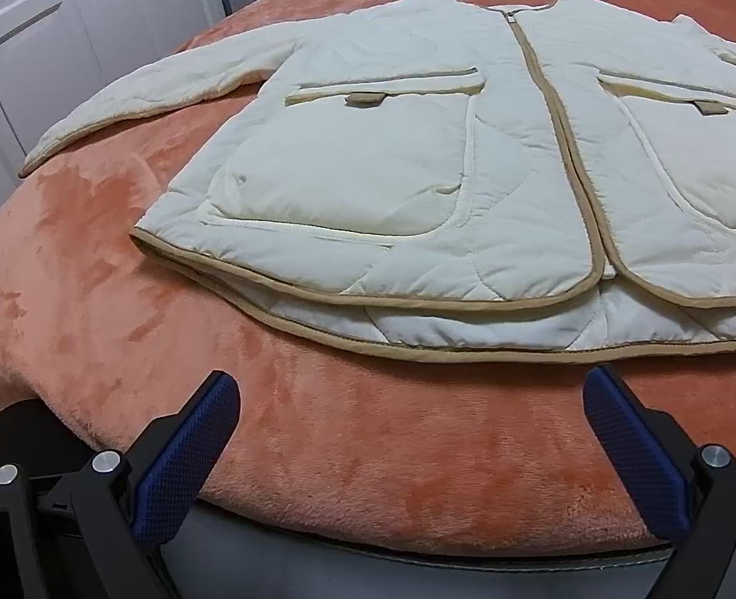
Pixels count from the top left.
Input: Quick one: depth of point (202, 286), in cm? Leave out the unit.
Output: 21.4
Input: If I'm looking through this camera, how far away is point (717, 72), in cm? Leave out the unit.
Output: 26.0
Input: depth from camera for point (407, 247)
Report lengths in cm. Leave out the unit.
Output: 18.2
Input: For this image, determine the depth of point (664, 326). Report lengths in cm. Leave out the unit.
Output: 14.0
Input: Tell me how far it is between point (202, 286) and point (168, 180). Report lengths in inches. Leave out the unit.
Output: 5.4
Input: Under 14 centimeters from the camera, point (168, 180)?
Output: no
